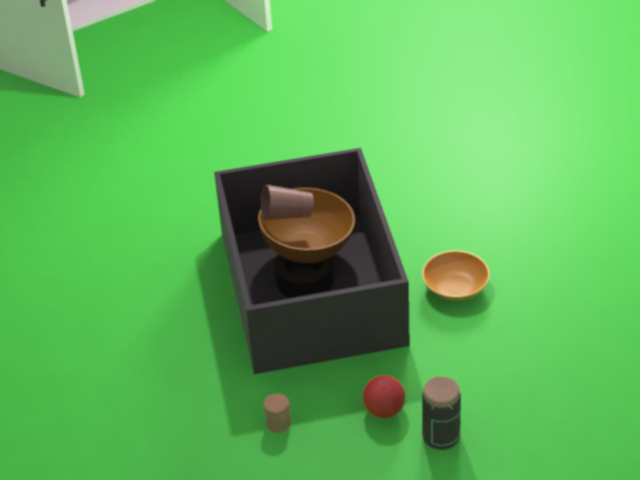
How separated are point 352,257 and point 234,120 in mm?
531

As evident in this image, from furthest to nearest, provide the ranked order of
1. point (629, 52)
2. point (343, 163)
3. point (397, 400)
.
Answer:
point (629, 52), point (343, 163), point (397, 400)

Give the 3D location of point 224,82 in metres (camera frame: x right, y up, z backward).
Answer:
(-0.221, 0.364, -3.550)

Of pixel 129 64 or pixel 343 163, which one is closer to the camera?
pixel 343 163

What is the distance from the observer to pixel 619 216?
3.146 metres

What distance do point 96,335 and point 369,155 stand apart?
74.5 centimetres

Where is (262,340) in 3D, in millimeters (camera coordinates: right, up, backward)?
(-105, -184, -2818)

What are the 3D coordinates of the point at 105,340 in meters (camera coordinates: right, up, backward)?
(-0.413, -0.193, -2.959)

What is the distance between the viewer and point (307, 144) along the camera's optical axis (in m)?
3.368

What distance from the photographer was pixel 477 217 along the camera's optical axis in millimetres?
3165

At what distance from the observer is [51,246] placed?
3.165 metres

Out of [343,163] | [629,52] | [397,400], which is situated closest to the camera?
[397,400]

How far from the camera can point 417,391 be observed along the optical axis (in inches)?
111.13

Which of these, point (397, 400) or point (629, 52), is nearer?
point (397, 400)

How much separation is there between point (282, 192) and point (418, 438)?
558 mm

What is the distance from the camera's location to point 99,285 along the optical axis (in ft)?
10.079

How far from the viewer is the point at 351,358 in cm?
289.2

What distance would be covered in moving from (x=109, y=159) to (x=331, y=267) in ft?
2.117

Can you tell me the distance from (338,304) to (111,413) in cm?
46.3

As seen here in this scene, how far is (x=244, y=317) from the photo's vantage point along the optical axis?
285.6 centimetres

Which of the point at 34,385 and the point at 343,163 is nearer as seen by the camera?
the point at 34,385

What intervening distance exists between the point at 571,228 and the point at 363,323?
546 mm

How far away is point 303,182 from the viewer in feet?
10.177
